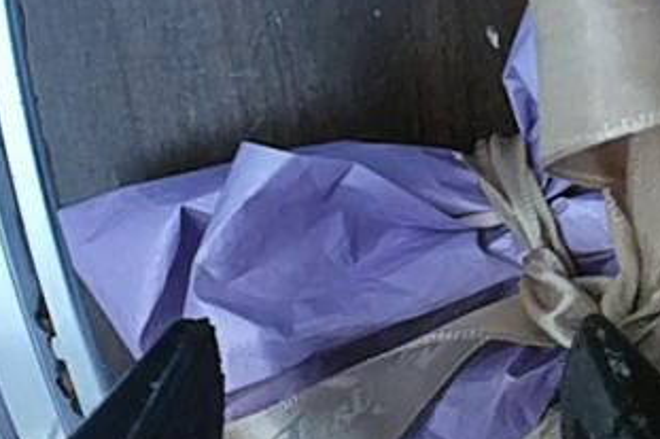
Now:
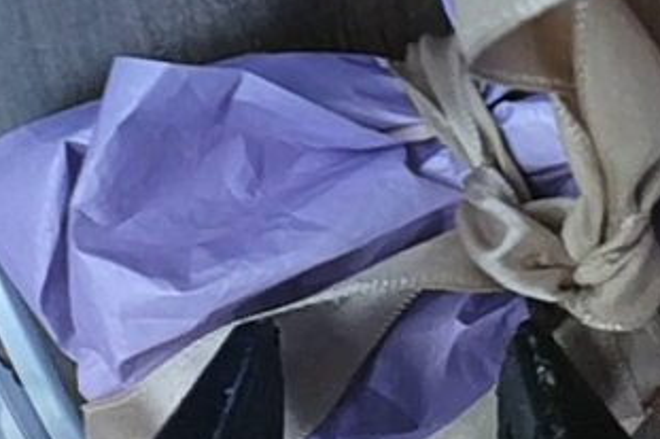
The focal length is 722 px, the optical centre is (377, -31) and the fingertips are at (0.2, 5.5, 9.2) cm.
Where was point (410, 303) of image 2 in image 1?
[473, 354]
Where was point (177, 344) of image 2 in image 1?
[275, 381]
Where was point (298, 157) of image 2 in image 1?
[384, 231]
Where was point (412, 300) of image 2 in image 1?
[475, 351]
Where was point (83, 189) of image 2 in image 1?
[207, 250]
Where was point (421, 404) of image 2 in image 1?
out of view
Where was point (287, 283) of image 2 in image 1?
[374, 335]
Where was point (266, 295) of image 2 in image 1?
[355, 345]
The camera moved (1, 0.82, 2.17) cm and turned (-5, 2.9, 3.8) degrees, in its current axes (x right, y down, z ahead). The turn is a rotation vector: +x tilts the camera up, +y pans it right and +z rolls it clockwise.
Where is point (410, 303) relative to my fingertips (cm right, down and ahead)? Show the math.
In image 1: (473, 354)
Lens distortion: too large to triangulate
Depth by eye ≈ 10.2 cm
Right of the camera ≈ 0.5 cm
Down from the camera ≈ 5.1 cm
Offset = (right, down, depth) - fingertips = (0.5, 5.1, 10.2) - (0.2, 5.5, 9.2) = (0.3, -0.4, 1.0) cm
If I closed now, would that point be between the fingertips? maybe
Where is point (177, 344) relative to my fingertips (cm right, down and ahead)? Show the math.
In image 1: (275, 381)
Lens distortion: too large to triangulate
Depth by eye ≈ 9.6 cm
Right of the camera ≈ -3.0 cm
Down from the camera ≈ 5.7 cm
Offset = (right, down, depth) - fingertips = (-3.0, 5.7, 9.6) - (0.2, 5.5, 9.2) = (-3.2, 0.2, 0.4) cm
If I closed now, would that point be between the fingertips? maybe
